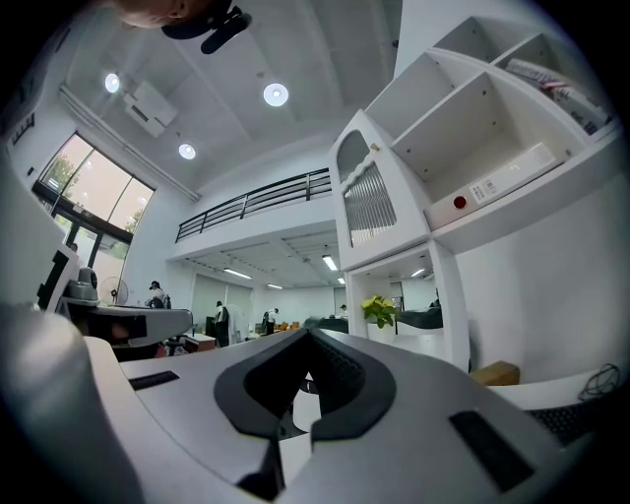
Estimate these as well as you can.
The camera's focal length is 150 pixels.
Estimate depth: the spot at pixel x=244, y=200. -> 3.15 metres
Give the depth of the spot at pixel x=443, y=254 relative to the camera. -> 0.28 metres
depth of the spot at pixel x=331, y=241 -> 3.16 metres
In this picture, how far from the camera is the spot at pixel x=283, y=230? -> 2.38 metres
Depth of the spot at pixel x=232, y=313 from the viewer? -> 1.28 metres
